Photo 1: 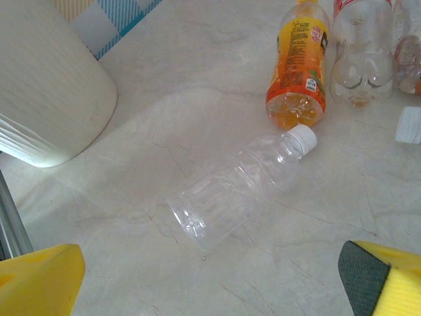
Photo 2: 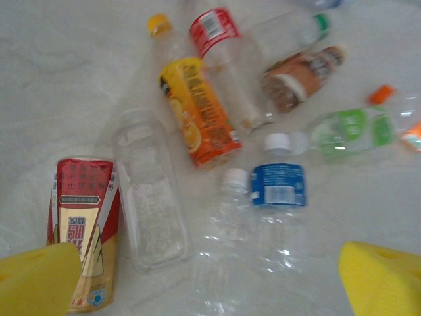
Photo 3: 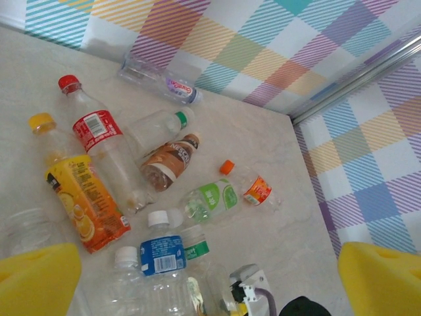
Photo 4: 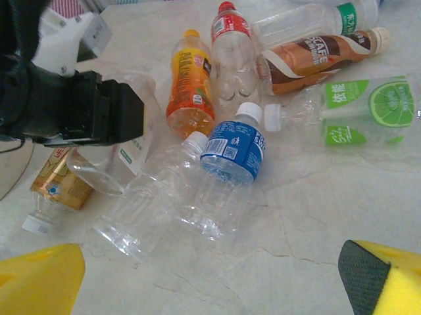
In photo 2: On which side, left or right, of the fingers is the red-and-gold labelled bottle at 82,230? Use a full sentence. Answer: Horizontally, the red-and-gold labelled bottle at 82,230 is offset from the gripper to the left.
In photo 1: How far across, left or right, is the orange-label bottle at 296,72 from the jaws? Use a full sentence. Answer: The arm's lateral step to align the jaws with the orange-label bottle at 296,72 is 90 mm right.
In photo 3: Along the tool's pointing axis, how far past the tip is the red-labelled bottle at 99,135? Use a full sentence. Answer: Moving straight along its axis, the tool tip reaches the level of the red-labelled bottle at 99,135 after 286 mm.
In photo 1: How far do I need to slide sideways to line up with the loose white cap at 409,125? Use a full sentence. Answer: The lateral shift required before the jaws line up with the loose white cap at 409,125 is 172 mm right.
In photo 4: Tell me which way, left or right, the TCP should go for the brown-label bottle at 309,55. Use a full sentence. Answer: Aligning the TCP with the brown-label bottle at 309,55 requires a shift to the right.
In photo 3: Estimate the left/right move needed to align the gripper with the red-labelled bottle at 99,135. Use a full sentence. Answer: I need to move sideways to line up with the red-labelled bottle at 99,135, and the move is 157 mm left.
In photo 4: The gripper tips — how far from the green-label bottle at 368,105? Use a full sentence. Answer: The Euclidean distance from the gripper fingertips to the green-label bottle at 368,105 is 233 mm.
